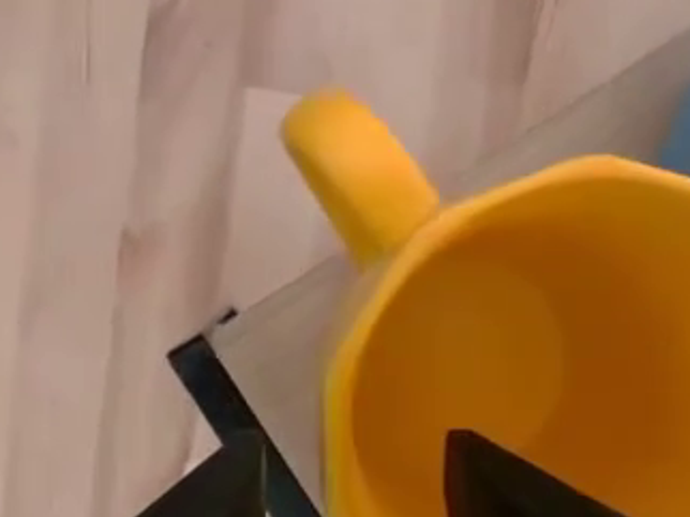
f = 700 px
Q1. With respect to the gripper, is the orange mug located at x=603, y=395 located on the left or on the right?
A1. Right, that's it.

Q2. Still short of the orange mug located at x=603, y=395 after the jaws advance 19 millimeters straight ahead? (yes/no)
A2. yes

